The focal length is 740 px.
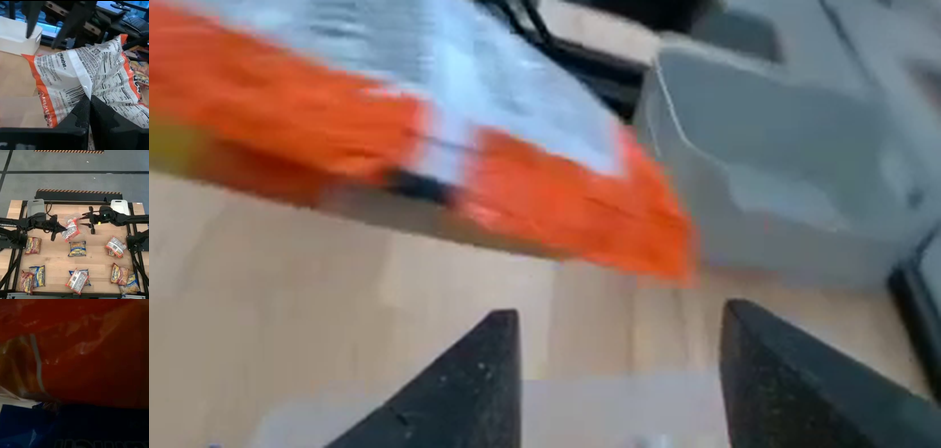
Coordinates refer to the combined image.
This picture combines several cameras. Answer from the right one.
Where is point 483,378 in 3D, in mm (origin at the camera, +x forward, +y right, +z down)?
(80, -7, 17)

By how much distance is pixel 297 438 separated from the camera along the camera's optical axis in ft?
1.020

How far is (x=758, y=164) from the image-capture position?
56.5cm

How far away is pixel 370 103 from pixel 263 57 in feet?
0.050

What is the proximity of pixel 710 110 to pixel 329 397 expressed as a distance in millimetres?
331

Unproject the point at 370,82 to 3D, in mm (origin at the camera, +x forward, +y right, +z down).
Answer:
(105, -25, -20)

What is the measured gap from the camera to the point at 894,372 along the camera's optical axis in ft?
1.471

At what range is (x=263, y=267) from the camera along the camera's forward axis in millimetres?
374

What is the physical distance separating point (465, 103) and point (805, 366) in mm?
63

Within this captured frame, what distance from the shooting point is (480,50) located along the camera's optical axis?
0.410ft

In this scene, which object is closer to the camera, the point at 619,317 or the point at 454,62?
the point at 454,62

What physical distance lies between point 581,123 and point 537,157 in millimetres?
17

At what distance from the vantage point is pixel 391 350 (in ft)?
1.172

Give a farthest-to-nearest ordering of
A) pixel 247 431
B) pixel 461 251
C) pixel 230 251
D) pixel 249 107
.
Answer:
pixel 461 251 → pixel 230 251 → pixel 247 431 → pixel 249 107

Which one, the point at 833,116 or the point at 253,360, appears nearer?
the point at 253,360

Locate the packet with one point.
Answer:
(275,66)

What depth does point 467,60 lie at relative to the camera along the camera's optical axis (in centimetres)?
12.1

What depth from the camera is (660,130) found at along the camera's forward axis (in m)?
0.479
